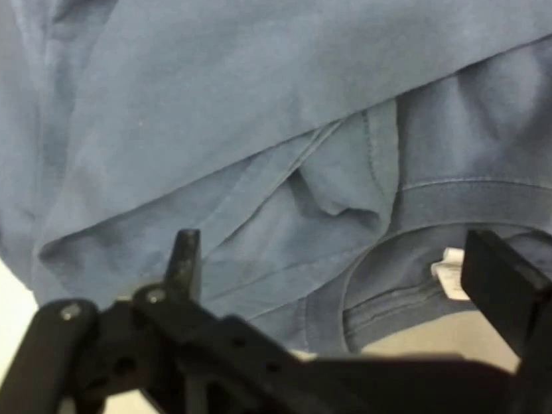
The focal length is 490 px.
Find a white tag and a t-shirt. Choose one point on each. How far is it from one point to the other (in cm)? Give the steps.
White tag: at (448, 278), depth ≈ 24.2 cm
T-shirt: at (241, 62), depth ≈ 20.6 cm
Gap across the image ≈ 14.3 cm
Depth gap = 24.2 - 20.6 = 3.6 cm
Distance = √(gap across the image² + depth gap²) = √(14.3² + 3.6²) = 14.7 cm
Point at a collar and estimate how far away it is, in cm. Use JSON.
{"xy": [493, 198], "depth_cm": 24.3}
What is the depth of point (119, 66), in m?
0.215
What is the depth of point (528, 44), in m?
0.230
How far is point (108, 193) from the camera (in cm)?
22.1
